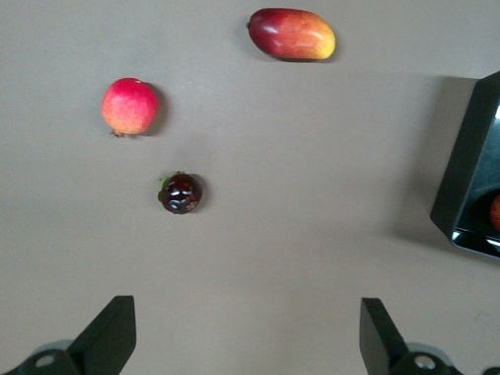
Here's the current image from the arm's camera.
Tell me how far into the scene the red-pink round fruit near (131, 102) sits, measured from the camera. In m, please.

Its depth is about 0.515 m.

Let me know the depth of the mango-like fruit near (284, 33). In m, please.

Approximately 0.502 m.

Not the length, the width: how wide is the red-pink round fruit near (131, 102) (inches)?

It measures about 3.0 in.

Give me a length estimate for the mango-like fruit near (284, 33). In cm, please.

11.6 cm or so.

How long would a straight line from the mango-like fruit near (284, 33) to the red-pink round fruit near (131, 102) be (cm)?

It comes to 22.5 cm.

